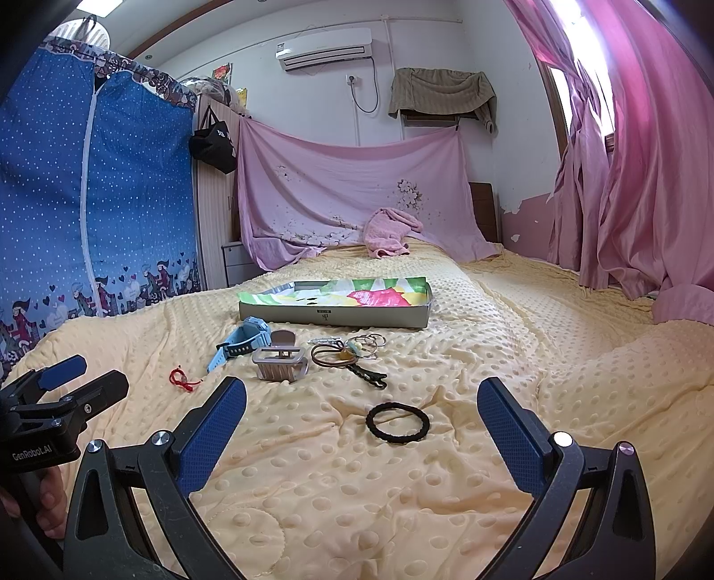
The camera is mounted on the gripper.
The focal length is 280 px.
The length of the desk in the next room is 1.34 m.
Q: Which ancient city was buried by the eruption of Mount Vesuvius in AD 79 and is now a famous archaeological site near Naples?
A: Pompeii was buried by the eruption of Mount Vesuvius in AD 79.
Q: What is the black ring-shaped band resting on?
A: It is resting on the yellow, dotted bedspread.
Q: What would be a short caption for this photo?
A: Small accessories on a yellow bedspread
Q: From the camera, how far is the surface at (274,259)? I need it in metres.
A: 1.592 meters
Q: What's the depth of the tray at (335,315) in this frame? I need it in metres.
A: 0.434 meters
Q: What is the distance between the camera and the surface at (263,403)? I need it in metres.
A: 0.240 meters
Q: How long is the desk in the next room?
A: The desk in the next room is 1.34 m long.
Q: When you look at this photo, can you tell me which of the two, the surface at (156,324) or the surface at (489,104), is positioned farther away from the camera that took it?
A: the surface at (489,104)
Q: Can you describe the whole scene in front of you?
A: I'm looking across a bed with a pale yellow, dotted cover, where a shallow box and several small items such as bands and cords are laid out. Pink fabric hangs at the far end and pink curtains cover the window on the right, while a blue patterned cover hangs on the left. An air conditioner is mounted high on the white wall, and gripper jaws with blue pads are in the foreground.
